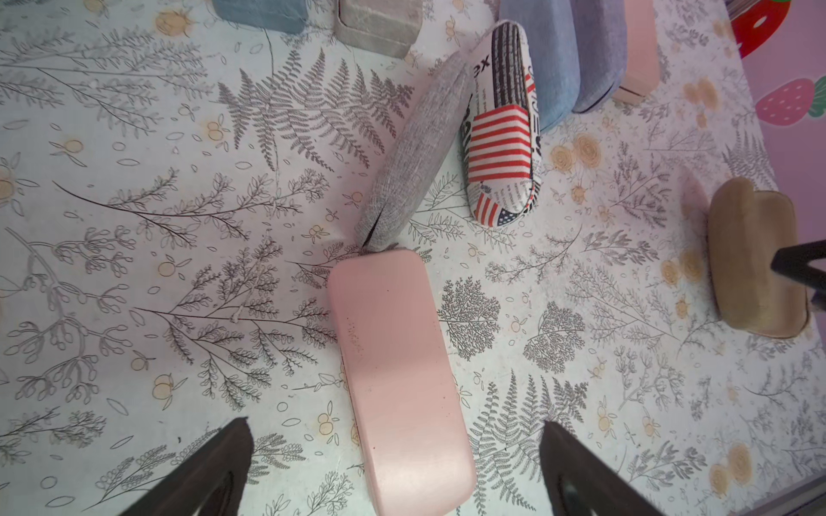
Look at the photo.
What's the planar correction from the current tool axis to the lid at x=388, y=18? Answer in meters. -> 0.011 left and 0.149 up
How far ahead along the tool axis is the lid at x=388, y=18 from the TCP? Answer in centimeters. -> 22.5
